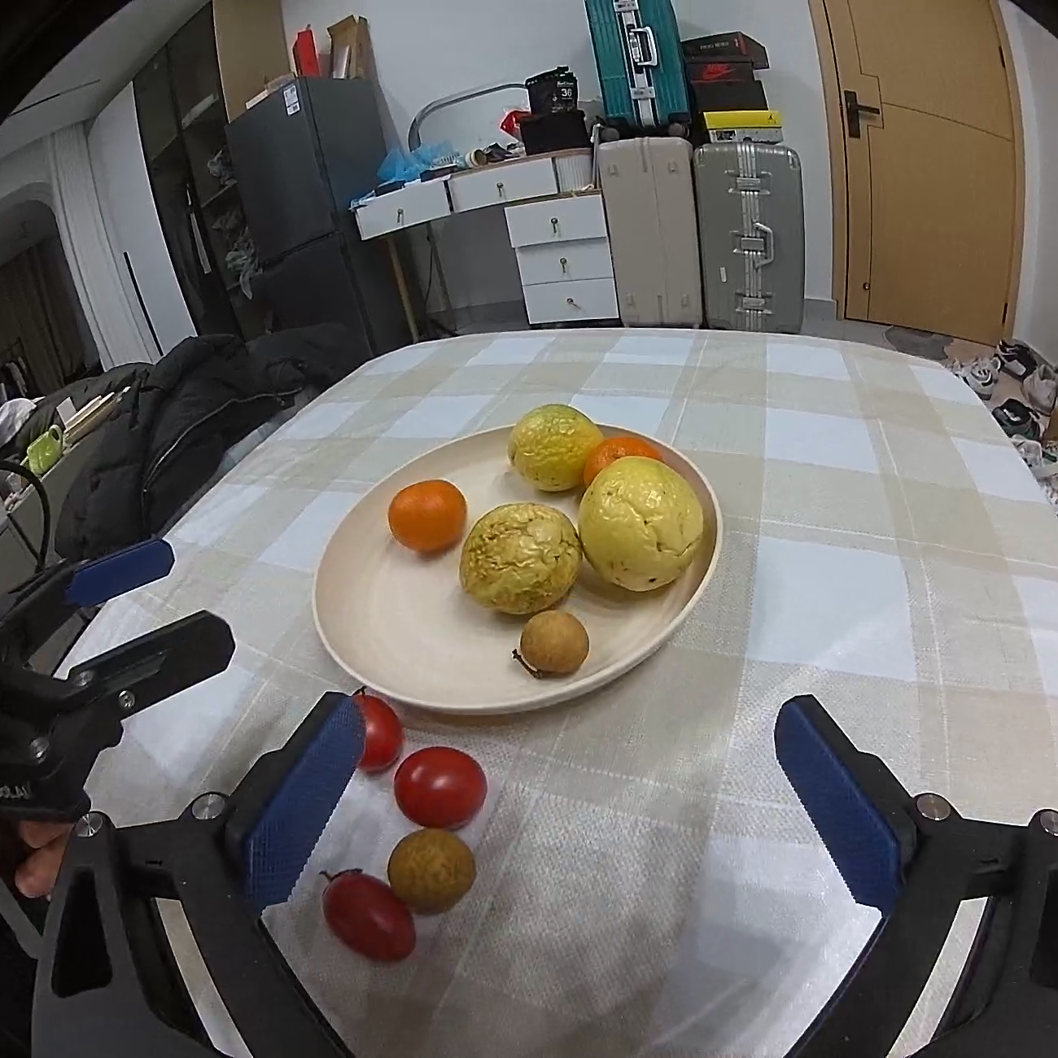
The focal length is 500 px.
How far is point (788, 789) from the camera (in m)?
0.153
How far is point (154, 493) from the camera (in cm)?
57.1
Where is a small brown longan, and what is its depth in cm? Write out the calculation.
Pixel: (554, 642)
Endpoints: (519, 644), (588, 644)
Size in the image = 588 - 519 = 69 px
Real size: about 2.7 cm
Distance from the camera = focal length * real size / size in the image = 500 * 2.7 / 69 = 19.6 cm
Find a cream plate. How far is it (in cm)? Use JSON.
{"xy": [400, 643], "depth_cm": 22.6}
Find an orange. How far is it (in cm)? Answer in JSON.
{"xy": [426, 516], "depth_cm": 24.7}
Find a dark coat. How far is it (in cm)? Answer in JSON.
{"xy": [205, 423], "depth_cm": 64.4}
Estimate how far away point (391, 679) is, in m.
0.203
